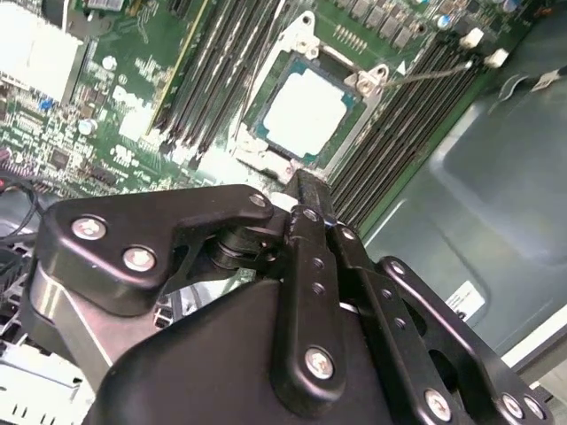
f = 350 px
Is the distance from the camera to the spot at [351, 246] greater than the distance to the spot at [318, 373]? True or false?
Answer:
true
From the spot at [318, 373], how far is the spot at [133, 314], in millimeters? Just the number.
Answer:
37
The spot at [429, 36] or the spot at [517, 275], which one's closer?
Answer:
spot at [517, 275]
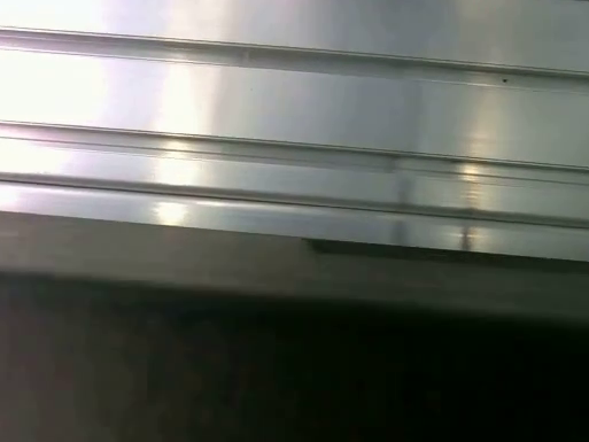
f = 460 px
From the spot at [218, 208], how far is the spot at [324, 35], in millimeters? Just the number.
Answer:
88
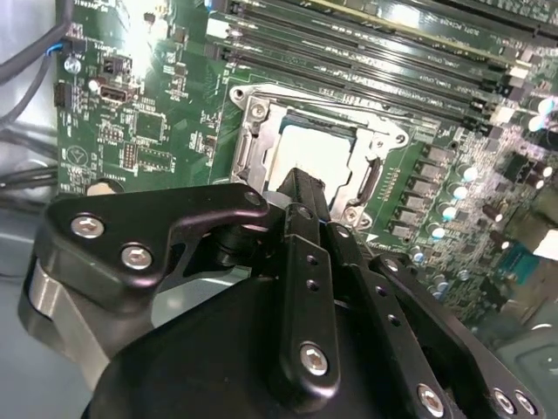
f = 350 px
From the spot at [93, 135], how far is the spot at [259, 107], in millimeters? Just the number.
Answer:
99
